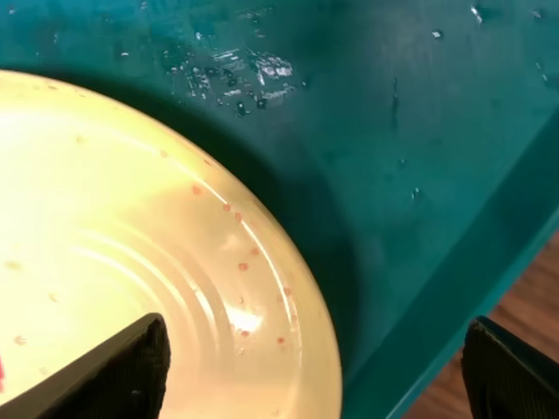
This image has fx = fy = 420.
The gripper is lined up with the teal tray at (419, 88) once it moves 3 centimeters to the right and 5 centimeters up.
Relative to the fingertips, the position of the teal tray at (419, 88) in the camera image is higher.
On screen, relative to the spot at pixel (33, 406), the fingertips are higher.
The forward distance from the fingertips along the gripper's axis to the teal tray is 5 centimeters.
